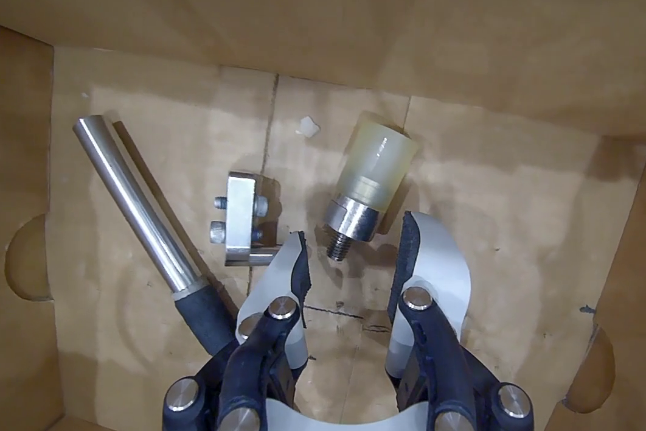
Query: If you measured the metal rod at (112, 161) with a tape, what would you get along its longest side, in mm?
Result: About 86 mm.
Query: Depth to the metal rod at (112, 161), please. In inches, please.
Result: About 5.0 in.
